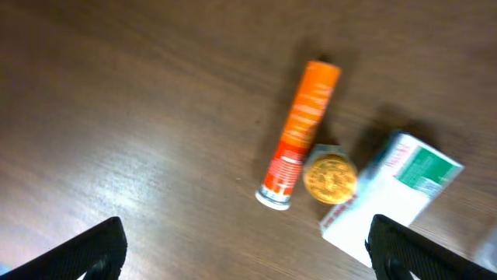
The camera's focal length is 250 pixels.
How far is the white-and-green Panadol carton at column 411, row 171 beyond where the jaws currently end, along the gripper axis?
Projected onto the approach axis, the distance from the fingertips to the white-and-green Panadol carton at column 411, row 171 comes to 10.5 cm.
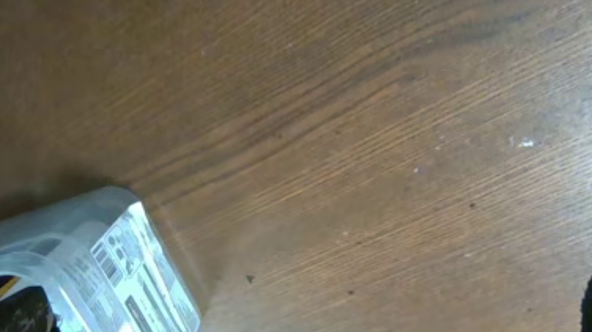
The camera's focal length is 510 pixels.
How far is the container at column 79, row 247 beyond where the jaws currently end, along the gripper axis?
Projected onto the approach axis, the distance from the fingertips to the container at column 79, row 247 comes to 12.3 cm.
